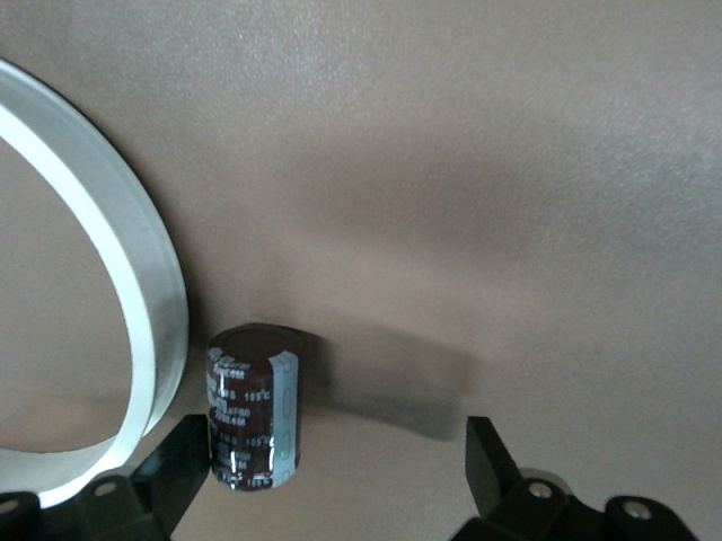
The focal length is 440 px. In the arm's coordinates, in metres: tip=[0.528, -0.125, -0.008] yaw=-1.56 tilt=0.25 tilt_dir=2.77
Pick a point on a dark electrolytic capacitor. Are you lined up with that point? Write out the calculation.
Dark electrolytic capacitor: pixel (252, 360)
Spot straight below the gripper: (337, 439)
Gap right in the image ≈ -0.021 m
Gap up in the image ≈ 0.046 m
Image right, in the arm's axes = (cos(yaw), sin(yaw)) = (cos(-1.56), sin(-1.56)) = (0.011, -1.000)
Image up, in the arm's axes = (-sin(yaw), cos(yaw)) = (1.000, 0.011)
Move = gap right × image right + gap up × image up = -0.021 × (0.011, -1.000) + 0.046 × (1.000, 0.011) = (0.046, 0.022) m
Goal = tip + move = (0.528, -0.125) + (0.046, 0.022) = (0.574, -0.103) m
Length of the move = √(0.046² + 0.022²) = 0.051 m
Lined up (within 0.02 m)? 0.051 ≥ 0.02, so no
